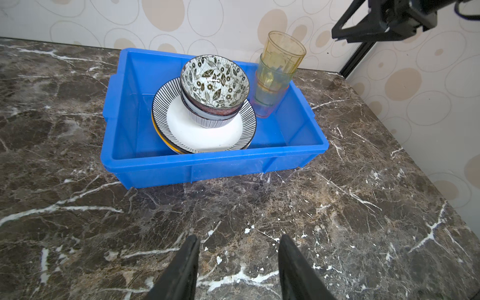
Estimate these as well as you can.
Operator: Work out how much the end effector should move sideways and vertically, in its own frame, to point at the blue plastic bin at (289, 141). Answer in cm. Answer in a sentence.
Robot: Go 13.0cm right and 7.9cm down.
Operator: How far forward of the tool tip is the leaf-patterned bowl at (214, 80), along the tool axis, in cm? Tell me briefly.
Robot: 29.6cm forward.
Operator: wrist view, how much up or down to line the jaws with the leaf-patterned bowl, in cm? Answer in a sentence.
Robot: Offset is 5.3cm up.
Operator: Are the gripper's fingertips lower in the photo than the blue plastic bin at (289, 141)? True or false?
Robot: True.
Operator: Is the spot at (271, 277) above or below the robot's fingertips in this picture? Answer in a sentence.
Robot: The spot at (271, 277) appears below the robot's fingertips in the picture.
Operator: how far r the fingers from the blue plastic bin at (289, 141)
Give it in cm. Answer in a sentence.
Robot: I'd put it at 35.0cm.
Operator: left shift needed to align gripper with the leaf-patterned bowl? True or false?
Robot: True
